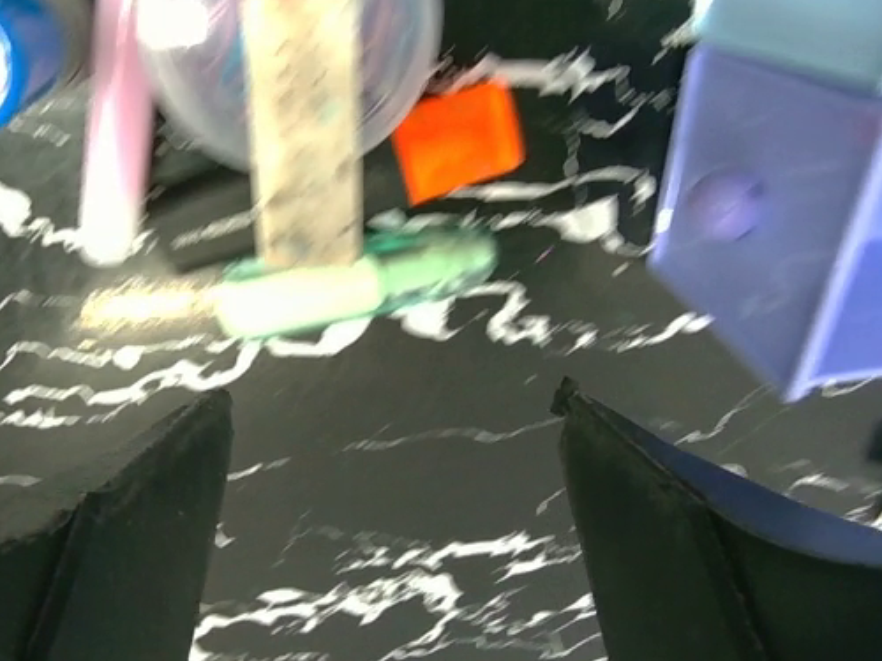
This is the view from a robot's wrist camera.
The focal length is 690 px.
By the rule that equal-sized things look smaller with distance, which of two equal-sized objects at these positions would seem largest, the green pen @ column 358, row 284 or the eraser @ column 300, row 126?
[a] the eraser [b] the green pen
a
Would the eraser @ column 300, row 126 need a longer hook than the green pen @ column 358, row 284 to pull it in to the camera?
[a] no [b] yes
a
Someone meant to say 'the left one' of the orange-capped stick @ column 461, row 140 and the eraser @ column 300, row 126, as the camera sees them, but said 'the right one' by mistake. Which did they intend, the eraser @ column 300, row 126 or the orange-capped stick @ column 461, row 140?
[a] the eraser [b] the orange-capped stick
a
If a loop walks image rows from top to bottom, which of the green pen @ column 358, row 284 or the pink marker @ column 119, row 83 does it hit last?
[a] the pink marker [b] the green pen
b
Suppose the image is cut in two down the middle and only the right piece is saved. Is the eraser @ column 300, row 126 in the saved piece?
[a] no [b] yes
a
